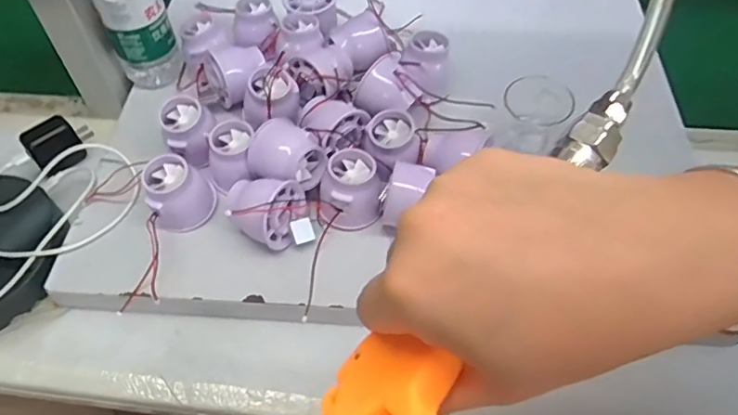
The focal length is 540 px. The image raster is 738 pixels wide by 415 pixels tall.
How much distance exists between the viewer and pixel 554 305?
6.50 inches

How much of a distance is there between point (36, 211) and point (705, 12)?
3.219 ft

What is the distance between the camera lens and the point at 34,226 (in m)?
0.470

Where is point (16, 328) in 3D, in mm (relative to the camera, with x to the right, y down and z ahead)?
(-303, 104, 436)

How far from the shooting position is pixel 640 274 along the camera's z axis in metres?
0.165

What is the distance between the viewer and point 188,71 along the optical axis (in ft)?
1.865

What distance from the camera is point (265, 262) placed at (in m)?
0.453

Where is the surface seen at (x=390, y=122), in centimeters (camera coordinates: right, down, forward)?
(1.8, -7.6, 49.0)

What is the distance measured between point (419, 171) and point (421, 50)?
13.8cm

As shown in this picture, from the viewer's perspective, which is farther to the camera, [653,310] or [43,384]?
[43,384]

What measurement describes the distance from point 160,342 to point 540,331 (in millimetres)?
365

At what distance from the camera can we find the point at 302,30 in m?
0.564

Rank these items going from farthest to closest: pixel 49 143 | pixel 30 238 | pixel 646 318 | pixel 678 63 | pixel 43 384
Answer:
pixel 678 63 → pixel 49 143 → pixel 30 238 → pixel 43 384 → pixel 646 318

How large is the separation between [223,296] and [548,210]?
31.6 centimetres

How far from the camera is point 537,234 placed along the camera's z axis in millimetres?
174

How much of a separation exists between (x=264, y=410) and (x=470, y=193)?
29.4 cm

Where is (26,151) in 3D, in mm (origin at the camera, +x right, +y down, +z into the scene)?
(-336, -54, 510)

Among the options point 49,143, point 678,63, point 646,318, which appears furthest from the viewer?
point 678,63

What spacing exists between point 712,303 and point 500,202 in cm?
6.8

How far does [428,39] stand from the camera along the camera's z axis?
1.781 feet

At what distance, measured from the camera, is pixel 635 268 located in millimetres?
166

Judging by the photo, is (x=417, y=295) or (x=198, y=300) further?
(x=198, y=300)

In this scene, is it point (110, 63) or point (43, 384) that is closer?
point (43, 384)
